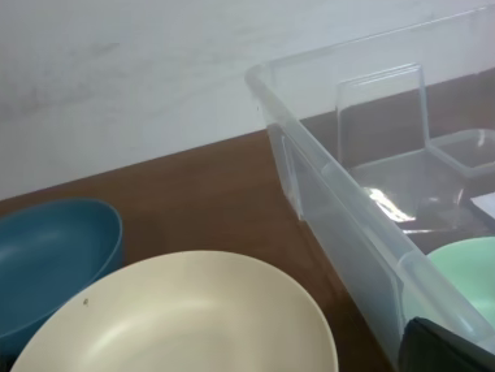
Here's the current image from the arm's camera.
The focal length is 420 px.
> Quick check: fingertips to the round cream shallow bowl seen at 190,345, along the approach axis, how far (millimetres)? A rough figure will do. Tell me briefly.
About 161 mm along the axis.
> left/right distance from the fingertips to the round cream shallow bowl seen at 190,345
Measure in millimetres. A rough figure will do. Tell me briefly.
That's 10 mm left.
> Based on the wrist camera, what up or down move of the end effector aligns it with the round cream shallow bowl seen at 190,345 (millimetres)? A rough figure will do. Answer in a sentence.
The round cream shallow bowl seen at 190,345 is 165 mm down.
